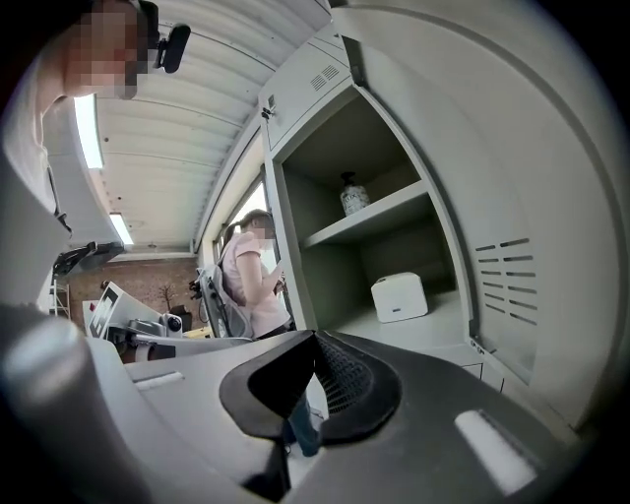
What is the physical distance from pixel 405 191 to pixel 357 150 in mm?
237

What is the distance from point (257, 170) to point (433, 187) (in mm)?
2128

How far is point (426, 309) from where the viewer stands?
21.6cm

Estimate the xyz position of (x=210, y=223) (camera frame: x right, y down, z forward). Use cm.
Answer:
(-207.2, -56.1, 254.8)

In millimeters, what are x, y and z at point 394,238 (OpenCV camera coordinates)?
(294, -51, 516)

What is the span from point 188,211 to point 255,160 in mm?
1937

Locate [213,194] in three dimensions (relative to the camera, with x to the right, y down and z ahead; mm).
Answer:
(-1599, -907, 1972)

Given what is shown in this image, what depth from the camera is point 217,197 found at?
2.070 meters

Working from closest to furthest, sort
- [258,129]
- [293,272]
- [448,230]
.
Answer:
1. [448,230]
2. [293,272]
3. [258,129]

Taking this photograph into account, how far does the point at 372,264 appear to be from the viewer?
0.576 meters

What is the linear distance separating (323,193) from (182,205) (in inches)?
120.53

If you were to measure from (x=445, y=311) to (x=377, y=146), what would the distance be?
1.386 feet

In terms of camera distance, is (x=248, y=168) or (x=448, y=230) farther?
(x=248, y=168)

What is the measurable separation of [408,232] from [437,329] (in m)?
0.397

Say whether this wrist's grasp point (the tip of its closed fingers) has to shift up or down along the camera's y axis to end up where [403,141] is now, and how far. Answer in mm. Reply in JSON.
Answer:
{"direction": "up", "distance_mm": 191}

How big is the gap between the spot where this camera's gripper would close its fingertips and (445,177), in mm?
191

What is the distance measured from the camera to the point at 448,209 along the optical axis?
0.122 m

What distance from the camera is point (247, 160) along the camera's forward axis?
154.3 centimetres

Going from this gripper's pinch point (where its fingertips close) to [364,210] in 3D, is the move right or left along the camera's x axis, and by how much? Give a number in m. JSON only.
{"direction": "right", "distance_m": 0.091}

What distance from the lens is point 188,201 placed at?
6.942 feet

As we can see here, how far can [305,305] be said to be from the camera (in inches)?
10.76

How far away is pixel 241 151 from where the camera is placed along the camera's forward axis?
4.843 feet

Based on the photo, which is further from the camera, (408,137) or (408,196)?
(408,196)

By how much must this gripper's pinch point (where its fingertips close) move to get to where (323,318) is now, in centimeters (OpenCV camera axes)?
(2.6, 10.3, 22.7)

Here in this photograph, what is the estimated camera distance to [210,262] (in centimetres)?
309.5

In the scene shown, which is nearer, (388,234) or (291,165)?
(291,165)

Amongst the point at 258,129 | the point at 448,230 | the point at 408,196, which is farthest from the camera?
the point at 258,129
